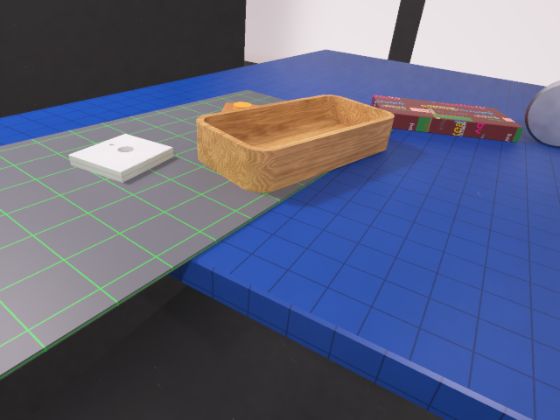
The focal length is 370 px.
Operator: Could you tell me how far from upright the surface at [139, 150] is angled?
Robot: 90°.
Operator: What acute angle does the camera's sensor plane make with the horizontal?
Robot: 59°.
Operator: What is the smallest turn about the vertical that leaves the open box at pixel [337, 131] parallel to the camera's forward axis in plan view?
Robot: 44°.
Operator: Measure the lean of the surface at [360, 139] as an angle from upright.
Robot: 0°.
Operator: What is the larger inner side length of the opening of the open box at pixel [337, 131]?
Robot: 19.5 centimeters.
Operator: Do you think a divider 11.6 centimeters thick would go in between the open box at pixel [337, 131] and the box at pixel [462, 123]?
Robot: No.
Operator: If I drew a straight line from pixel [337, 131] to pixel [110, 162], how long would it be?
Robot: 20.2 centimeters.
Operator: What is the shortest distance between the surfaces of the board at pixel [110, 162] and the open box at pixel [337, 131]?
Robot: 2.3 centimeters.
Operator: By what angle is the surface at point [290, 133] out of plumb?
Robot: 89°.
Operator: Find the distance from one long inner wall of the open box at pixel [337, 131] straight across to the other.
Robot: 8.9 centimeters.
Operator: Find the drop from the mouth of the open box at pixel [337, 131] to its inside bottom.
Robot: 3.1 centimeters.
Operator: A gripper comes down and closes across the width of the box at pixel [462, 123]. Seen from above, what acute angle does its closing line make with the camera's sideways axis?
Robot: 87°.
